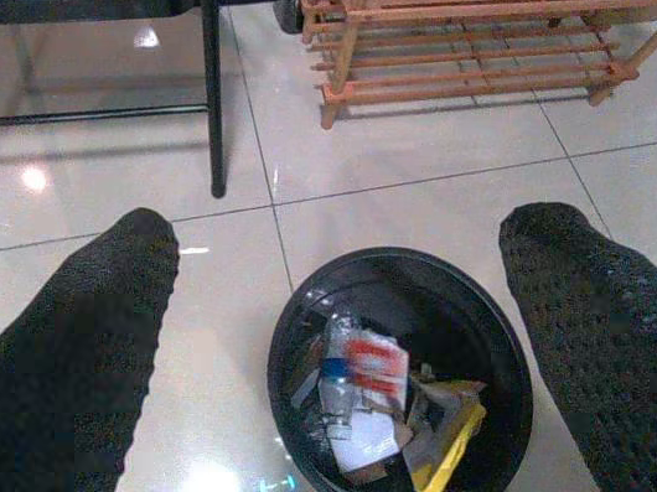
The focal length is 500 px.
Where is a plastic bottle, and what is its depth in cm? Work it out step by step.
Position in the image: (335, 387)
Edge pixels: (333, 437), (341, 312)
Apparent size = √((341 − 333)² + (437 − 312)²) = 125 px
Actual size ≈ 14.9 cm
Distance from the camera = focal length × actual size ÷ apparent size = 500 × 14.9 ÷ 125 = 59.6 cm
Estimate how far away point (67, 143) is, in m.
0.840
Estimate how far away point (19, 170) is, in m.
0.811
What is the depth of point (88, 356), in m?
0.069
